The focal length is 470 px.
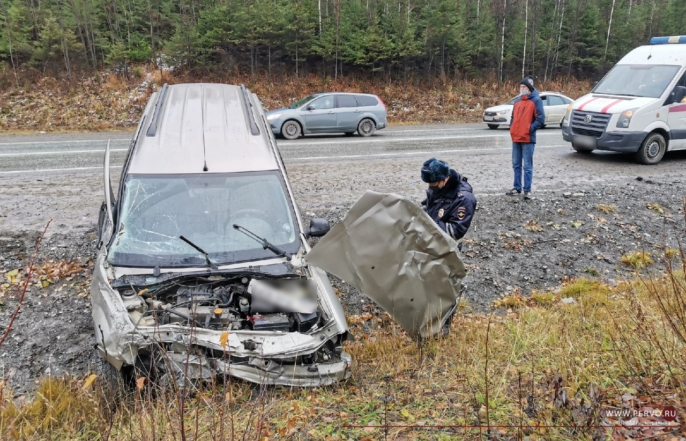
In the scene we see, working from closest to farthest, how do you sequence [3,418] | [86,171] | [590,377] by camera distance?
[3,418] → [590,377] → [86,171]

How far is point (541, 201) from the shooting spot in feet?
28.2

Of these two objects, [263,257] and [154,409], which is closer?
[154,409]

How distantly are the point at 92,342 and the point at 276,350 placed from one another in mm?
2419

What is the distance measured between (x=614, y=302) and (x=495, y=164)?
22.1ft

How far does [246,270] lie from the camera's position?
3.96m

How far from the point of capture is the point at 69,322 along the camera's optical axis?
194 inches

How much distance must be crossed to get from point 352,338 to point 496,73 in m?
27.5

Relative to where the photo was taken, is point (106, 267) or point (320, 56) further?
point (320, 56)

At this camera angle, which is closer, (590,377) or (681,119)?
(590,377)

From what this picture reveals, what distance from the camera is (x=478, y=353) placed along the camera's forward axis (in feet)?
13.1

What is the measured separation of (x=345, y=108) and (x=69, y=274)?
11.5 meters

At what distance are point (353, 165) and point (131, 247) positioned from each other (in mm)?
7388

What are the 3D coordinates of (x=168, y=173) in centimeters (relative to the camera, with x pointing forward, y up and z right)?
(466, 48, -175)

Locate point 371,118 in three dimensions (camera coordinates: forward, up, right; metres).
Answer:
(16.23, 3.56, 1.00)

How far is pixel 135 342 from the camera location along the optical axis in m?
3.13

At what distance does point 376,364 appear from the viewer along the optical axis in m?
4.00

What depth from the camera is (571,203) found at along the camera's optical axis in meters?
8.56

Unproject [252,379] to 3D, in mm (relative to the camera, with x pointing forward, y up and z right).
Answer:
(3195, -1091, -624)

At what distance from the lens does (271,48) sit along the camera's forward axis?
23.0 m

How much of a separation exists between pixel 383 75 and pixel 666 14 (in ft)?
76.0

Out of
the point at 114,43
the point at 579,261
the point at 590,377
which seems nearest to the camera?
the point at 590,377

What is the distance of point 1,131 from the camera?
616 inches
